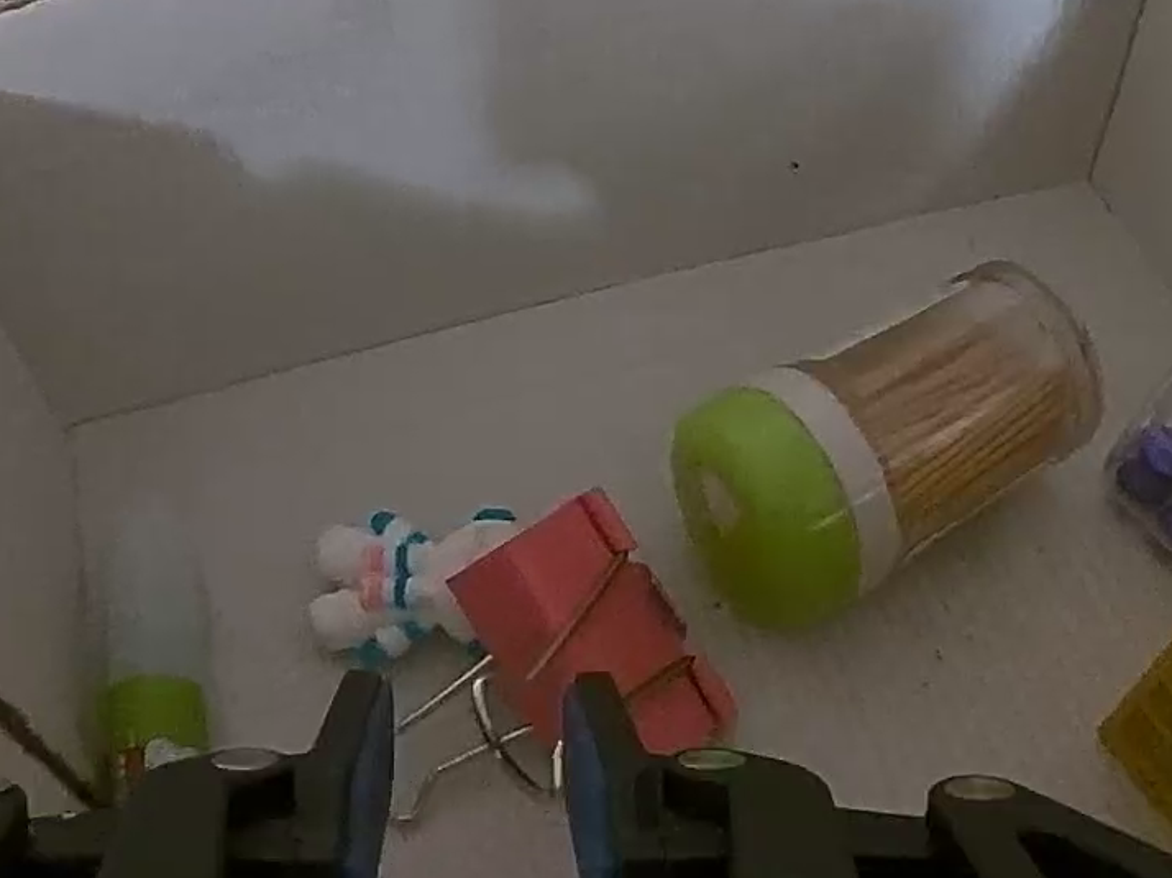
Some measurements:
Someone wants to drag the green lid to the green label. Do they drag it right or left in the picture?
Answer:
left
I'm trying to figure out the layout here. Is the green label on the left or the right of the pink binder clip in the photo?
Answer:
left
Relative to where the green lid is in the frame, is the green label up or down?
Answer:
down
